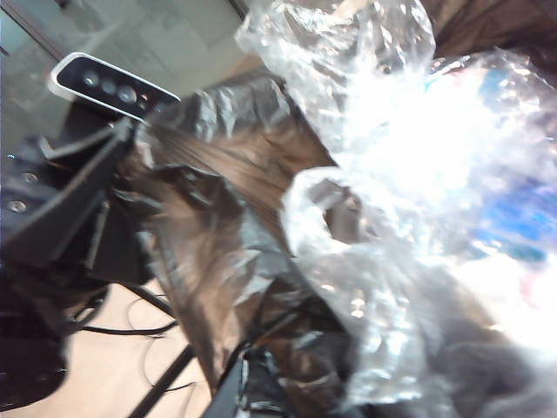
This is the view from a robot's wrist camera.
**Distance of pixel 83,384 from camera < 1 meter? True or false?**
False.

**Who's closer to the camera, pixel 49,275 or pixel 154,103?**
Pixel 49,275.

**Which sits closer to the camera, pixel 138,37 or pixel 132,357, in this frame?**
Pixel 132,357.

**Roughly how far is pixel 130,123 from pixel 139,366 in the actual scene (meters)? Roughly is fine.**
Approx. 1.8 meters.

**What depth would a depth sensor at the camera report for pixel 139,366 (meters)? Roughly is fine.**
Approx. 1.7 meters.

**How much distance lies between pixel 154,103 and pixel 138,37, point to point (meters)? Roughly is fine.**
Approx. 2.6 meters.

